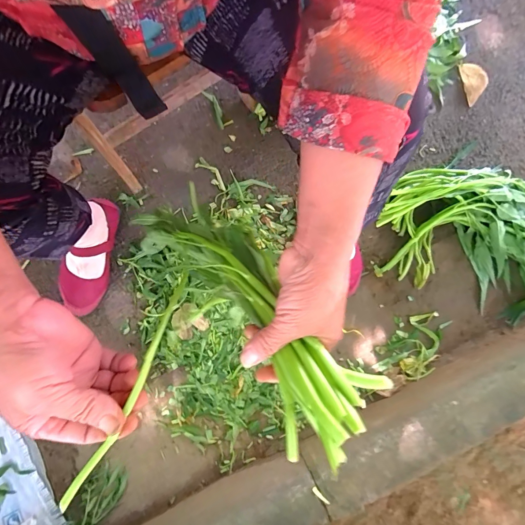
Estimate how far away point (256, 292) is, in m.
0.324
